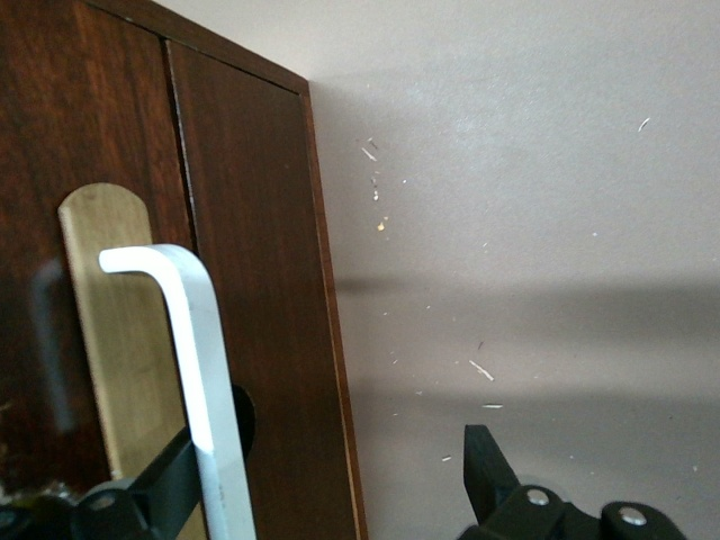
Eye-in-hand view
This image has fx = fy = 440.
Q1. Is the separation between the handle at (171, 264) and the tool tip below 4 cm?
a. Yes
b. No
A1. b

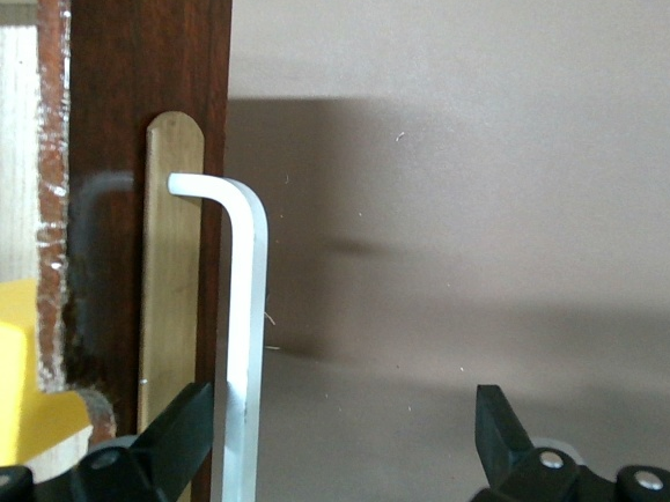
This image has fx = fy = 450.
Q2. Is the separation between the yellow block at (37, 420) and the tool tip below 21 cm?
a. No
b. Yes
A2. b

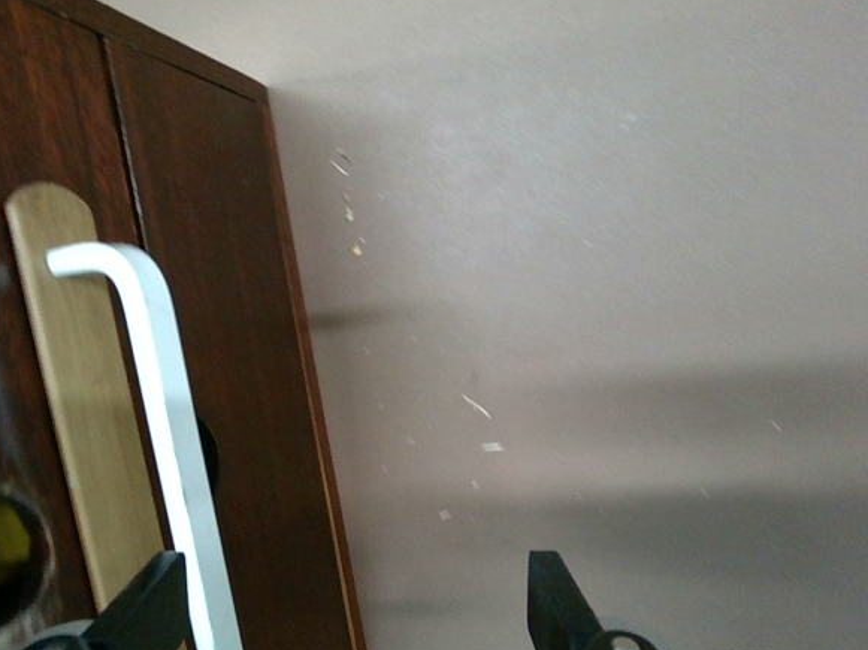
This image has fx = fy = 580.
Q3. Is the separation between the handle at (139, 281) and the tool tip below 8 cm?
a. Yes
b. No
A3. b

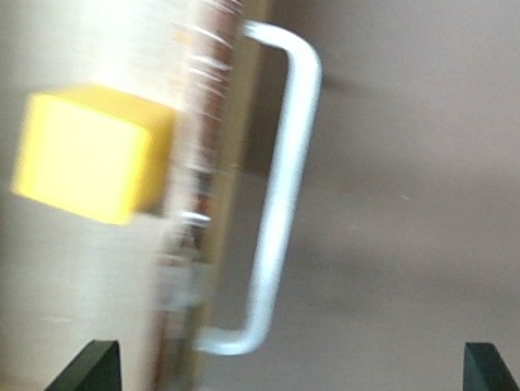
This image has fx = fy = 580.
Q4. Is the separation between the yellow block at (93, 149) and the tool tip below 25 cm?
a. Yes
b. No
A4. a

